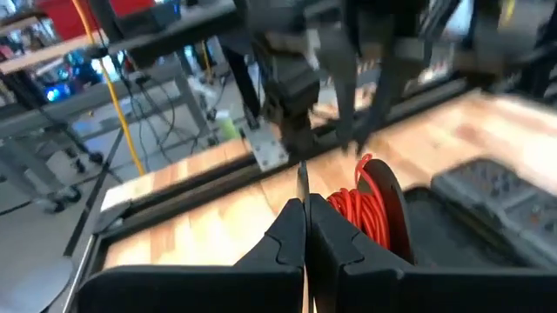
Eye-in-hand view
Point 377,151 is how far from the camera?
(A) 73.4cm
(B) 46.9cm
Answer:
B
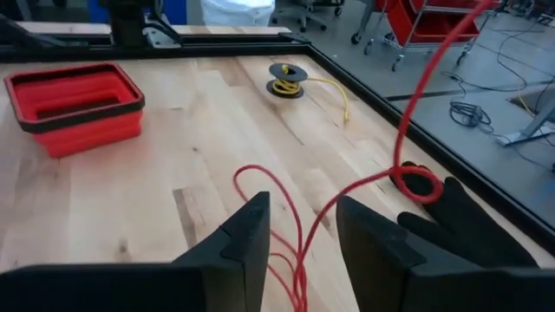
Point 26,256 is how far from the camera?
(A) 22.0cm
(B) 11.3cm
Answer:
A
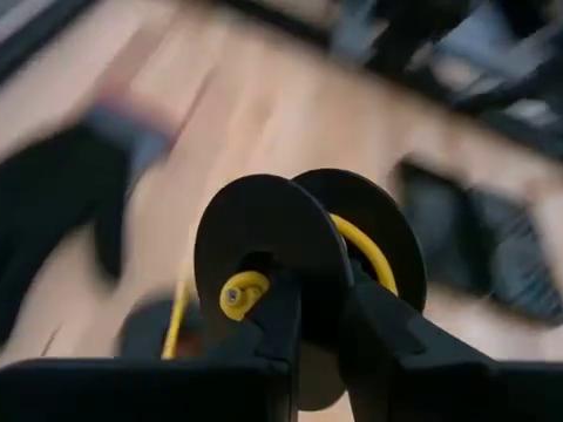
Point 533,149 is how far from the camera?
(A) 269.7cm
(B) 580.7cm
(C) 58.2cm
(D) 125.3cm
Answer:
C
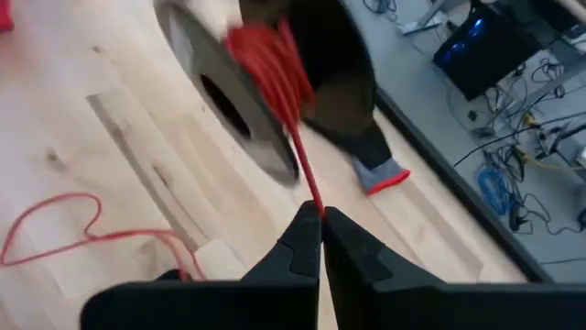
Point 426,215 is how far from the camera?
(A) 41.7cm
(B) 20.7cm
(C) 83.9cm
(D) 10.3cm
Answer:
A
